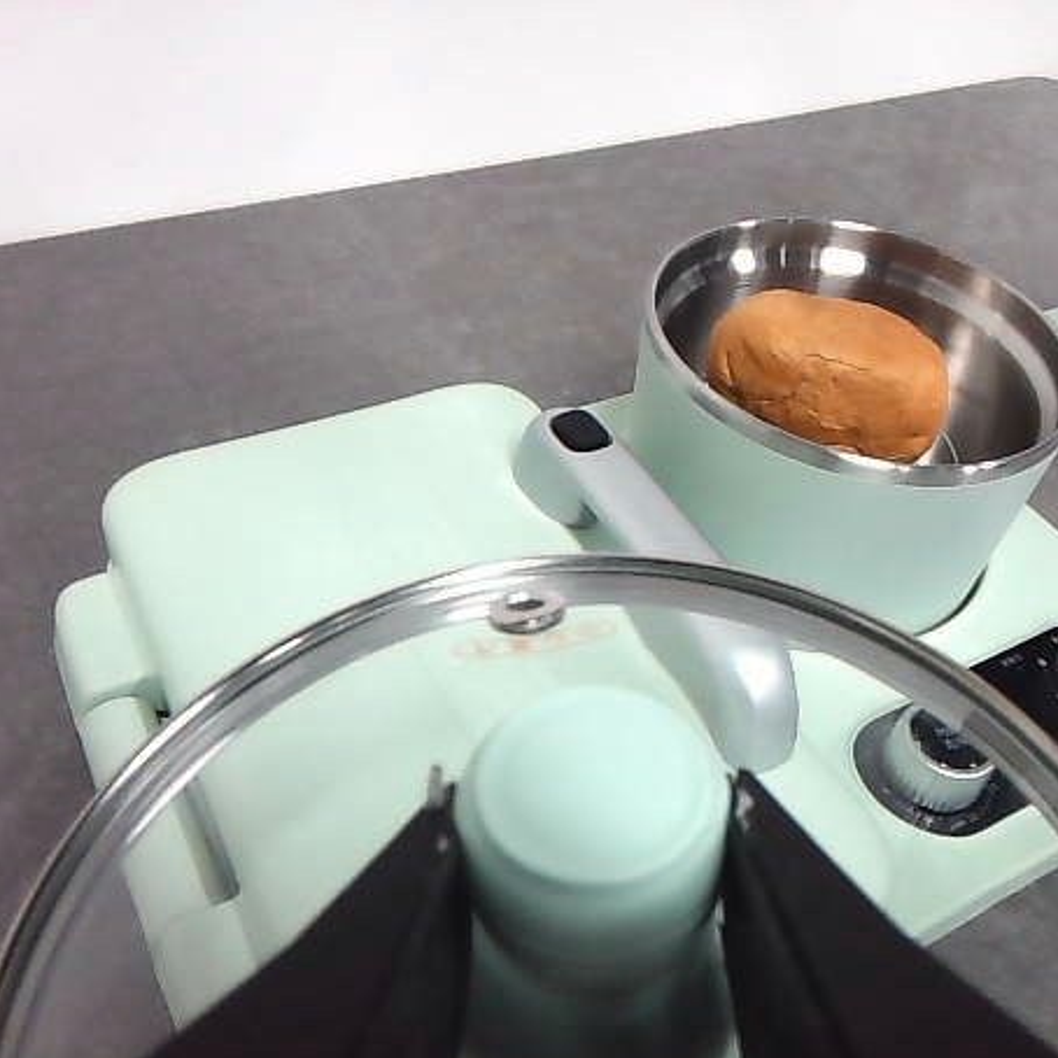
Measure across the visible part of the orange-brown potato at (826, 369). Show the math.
Actual size ≈ 9.2 cm
Edge pixels: (709, 340), (949, 400)
Apparent size = sqrt((949 - 709)^2 + (400 - 340)^2) = 247 px
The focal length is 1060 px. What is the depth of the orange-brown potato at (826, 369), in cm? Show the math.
Depth = focal length * actual size / apparent size = 1060 * 9.2 / 247 = 39.5 cm
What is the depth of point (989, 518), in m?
0.357
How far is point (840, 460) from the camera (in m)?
0.329
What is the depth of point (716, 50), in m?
0.769
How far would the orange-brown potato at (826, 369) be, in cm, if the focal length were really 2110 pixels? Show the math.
Depth = focal length * actual size / apparent size = 2110 * 9.2 / 247 = 78.6 cm
